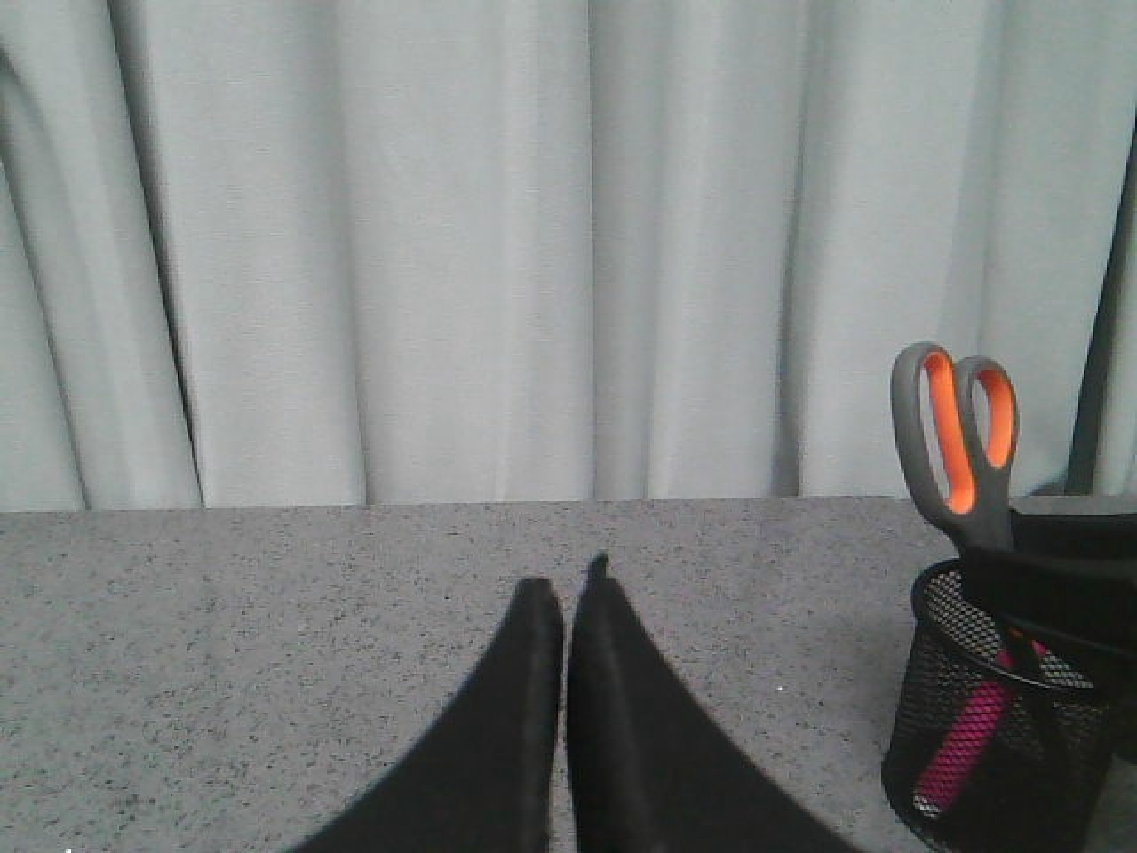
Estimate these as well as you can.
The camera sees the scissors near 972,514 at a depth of 33.5 centimeters.
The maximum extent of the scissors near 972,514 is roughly 7.2 centimeters.
